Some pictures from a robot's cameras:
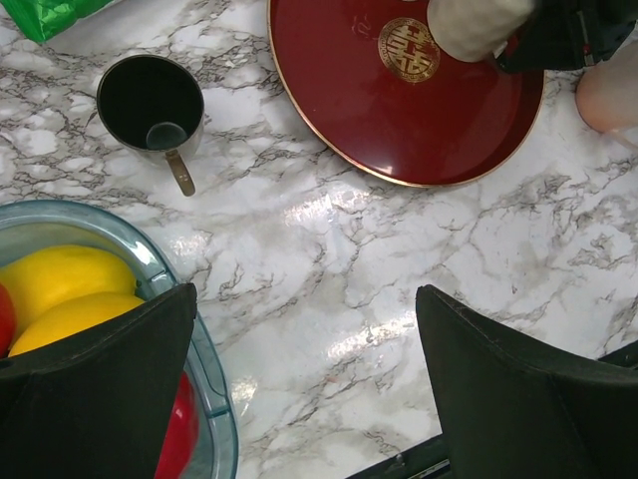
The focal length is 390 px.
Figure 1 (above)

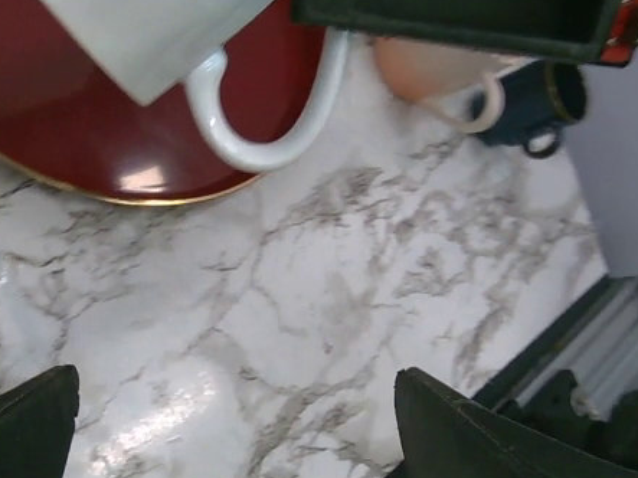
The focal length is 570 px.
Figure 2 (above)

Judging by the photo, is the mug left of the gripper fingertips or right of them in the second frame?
right

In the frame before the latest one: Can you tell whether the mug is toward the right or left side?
left

